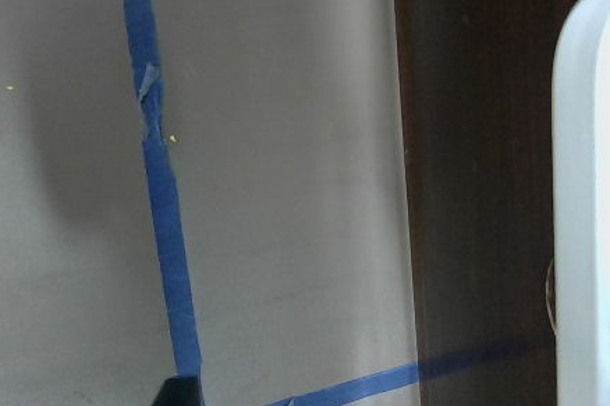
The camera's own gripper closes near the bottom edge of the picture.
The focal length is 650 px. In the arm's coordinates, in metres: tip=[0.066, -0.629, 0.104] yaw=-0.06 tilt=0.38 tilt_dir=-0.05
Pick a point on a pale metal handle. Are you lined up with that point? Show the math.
Pale metal handle: at (589, 239)
Spot straight below the gripper: (274, 271)
Offset right in the image ~ 0.023 m
Offset up in the image ~ 0.044 m
Image right, in the arm's axes = (cos(yaw), sin(yaw)) = (cos(-0.06), sin(-0.06)) = (0.998, -0.060)
Image up, in the arm's axes = (-sin(yaw), cos(yaw)) = (0.060, 0.998)
Move = offset right * image right + offset up * image up = 0.023 * (0.998, -0.060) + 0.044 * (0.060, 0.998) = (0.026, 0.043) m
New position = tip + move = (0.066, -0.629) + (0.026, 0.043) = (0.092, -0.586) m
Length of the move = sqrt(0.026**2 + 0.043**2) = 0.050 m
Lined up (within 0.02 m)? 0.050 >= 0.02, so no
